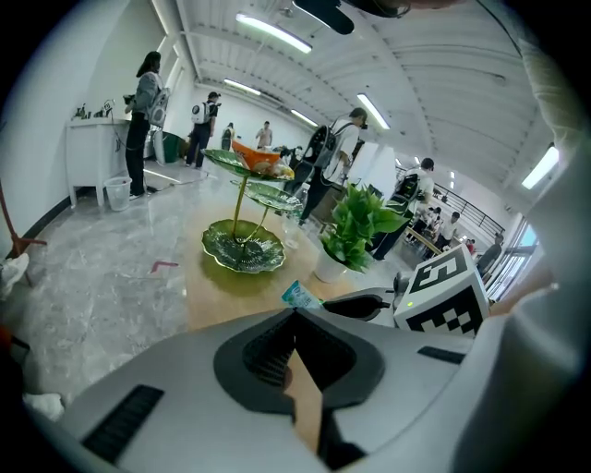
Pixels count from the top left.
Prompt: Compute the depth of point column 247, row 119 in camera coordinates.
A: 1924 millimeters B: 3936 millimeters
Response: B

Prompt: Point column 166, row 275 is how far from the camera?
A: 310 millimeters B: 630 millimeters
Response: B

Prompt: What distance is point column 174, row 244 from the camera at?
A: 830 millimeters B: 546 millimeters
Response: A

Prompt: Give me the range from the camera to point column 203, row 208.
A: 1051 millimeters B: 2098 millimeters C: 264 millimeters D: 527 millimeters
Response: D

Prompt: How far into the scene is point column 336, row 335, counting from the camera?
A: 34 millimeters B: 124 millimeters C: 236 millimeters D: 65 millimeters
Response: D

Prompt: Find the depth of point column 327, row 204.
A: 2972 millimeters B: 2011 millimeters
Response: B

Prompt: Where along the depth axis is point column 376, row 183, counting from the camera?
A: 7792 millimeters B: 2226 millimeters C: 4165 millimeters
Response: C

